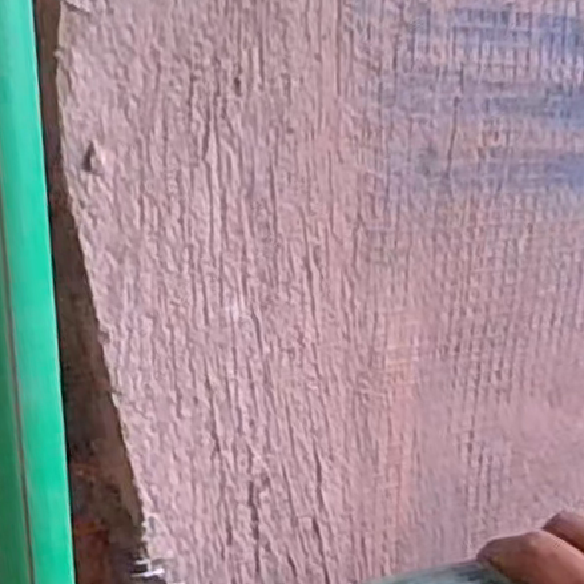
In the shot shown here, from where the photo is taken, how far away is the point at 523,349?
360mm

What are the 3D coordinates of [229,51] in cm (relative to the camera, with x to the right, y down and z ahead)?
(-1.9, -6.9, 27.3)

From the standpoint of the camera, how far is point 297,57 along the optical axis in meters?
0.286

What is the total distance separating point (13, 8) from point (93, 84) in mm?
47

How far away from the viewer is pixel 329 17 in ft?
0.952

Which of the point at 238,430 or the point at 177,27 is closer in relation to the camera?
the point at 177,27

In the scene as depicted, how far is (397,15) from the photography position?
11.96 inches

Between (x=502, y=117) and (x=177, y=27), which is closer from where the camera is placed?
(x=177, y=27)

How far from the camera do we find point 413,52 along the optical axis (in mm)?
310

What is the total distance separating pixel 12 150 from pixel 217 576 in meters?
0.160

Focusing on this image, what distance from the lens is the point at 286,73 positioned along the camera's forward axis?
284 millimetres

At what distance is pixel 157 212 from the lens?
0.873 feet

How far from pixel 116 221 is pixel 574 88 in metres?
0.190

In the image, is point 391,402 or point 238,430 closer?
point 238,430

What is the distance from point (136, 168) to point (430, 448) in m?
0.158

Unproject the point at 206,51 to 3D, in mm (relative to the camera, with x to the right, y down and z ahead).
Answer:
(-25, -69, 269)

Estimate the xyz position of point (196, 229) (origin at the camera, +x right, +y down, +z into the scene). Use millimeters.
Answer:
(-29, -18, 274)

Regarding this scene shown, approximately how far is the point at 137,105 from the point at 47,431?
0.099 meters

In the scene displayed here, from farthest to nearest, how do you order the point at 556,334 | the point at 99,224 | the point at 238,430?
the point at 556,334 → the point at 238,430 → the point at 99,224

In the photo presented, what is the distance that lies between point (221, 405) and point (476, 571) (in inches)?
3.89

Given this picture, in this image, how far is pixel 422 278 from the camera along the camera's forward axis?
326 millimetres

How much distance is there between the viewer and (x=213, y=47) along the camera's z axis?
27.0cm

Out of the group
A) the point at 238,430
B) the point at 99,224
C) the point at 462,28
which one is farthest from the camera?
the point at 462,28
